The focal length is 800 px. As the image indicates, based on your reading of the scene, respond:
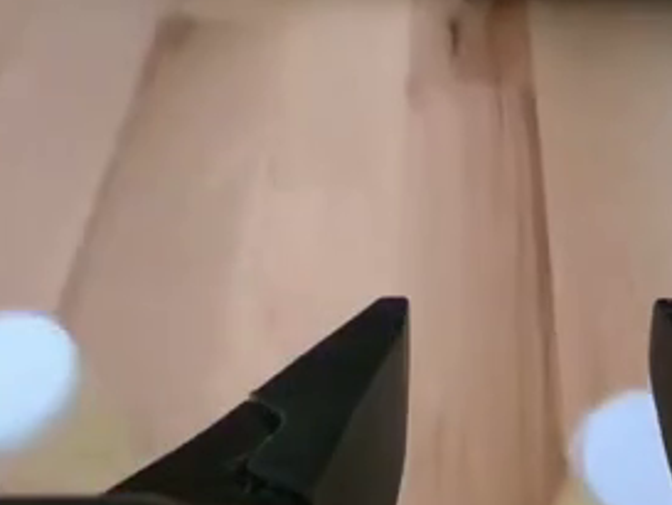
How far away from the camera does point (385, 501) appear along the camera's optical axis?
9.1cm

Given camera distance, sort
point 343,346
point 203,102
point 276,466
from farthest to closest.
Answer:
1. point 203,102
2. point 343,346
3. point 276,466

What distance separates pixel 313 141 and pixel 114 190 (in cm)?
6.6

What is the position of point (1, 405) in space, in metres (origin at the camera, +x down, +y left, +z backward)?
(0.028, 0.061, -0.163)

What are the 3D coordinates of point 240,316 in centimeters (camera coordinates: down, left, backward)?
(1.8, 2.6, -24.0)

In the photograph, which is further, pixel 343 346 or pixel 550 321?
pixel 550 321

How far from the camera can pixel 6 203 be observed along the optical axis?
0.27 meters

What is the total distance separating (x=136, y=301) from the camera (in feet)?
0.81

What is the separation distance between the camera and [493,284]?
0.790 feet

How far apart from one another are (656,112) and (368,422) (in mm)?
240

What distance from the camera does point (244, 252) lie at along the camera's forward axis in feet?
0.83

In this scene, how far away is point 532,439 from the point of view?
0.700 ft

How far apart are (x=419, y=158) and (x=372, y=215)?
0.03 meters

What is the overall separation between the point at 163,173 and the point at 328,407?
20.9cm

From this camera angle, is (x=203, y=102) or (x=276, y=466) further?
(x=203, y=102)

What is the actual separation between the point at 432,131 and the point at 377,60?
41mm

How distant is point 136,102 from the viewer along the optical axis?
29.1 centimetres

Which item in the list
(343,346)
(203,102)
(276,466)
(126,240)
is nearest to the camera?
(276,466)

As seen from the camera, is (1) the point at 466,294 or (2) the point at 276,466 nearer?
(2) the point at 276,466

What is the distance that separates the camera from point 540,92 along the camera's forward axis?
0.938 ft

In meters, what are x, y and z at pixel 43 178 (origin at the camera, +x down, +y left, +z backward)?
(-0.025, 0.093, -0.274)

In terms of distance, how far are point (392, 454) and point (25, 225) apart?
0.20m

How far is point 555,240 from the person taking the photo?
0.25 metres
